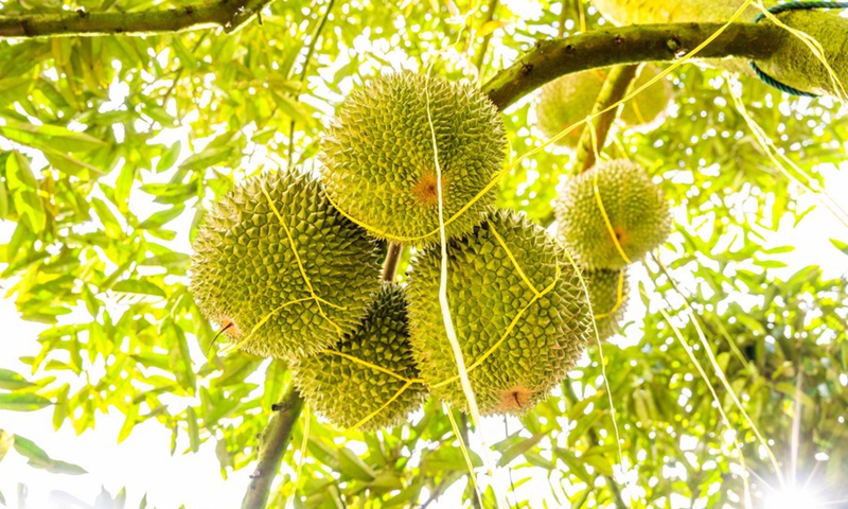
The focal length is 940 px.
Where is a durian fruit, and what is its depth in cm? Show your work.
Pixel: (499, 315)
Edge pixels: (482, 413), (514, 213)
Span in the image = √((514 − 482)² + (413 − 213)²) = 203 px
Physical span ≈ 23.5 cm
Depth = focal length × physical span / span in the image = 940 × 23.5 / 203 = 108.8 cm
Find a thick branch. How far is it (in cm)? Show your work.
Pixel: (625, 53)
Edge pixels: (483, 85), (776, 28)
Span in the image = √((776 − 483)² + (85 − 28)²) = 298 px
Physical span ≈ 35.1 cm
Depth = focal length × physical span / span in the image = 940 × 35.1 / 298 = 110.7 cm
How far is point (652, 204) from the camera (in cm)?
161.3
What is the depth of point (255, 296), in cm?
107.7
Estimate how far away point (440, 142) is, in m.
1.037
